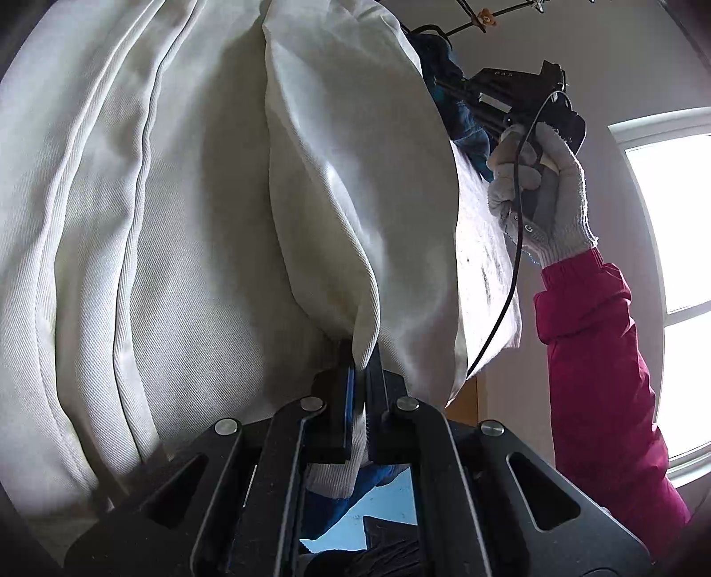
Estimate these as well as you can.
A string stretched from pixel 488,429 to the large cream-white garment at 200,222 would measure 5.5 in.
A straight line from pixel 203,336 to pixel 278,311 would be 1.5 in long.
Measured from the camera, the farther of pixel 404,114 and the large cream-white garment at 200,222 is pixel 404,114.
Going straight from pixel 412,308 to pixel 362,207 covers 2.8 in.
